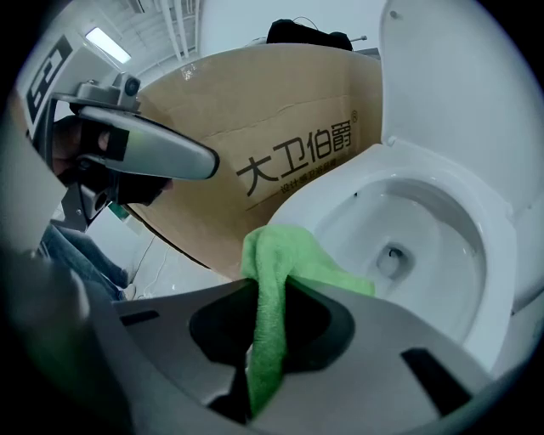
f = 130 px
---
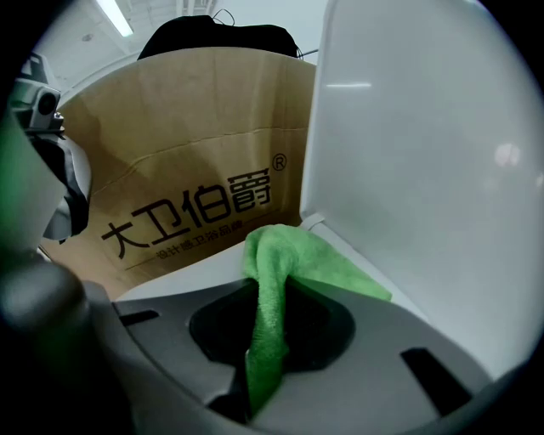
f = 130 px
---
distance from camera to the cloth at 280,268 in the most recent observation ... 9.6 centimeters
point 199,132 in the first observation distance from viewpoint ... 17.5 centimeters
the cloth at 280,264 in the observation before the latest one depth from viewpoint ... 9.5 centimeters
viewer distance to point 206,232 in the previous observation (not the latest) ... 28.6 centimeters
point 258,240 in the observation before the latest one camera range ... 10.9 centimeters
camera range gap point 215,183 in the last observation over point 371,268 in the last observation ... 9.2 centimeters
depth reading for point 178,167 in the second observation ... 15.6 centimeters
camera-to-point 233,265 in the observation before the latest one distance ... 39.8 centimeters
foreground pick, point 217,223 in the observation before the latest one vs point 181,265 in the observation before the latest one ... point 217,223 in the observation before the latest one
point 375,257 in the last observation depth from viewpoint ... 10.5 centimeters
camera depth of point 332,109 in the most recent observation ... 9.4 centimeters
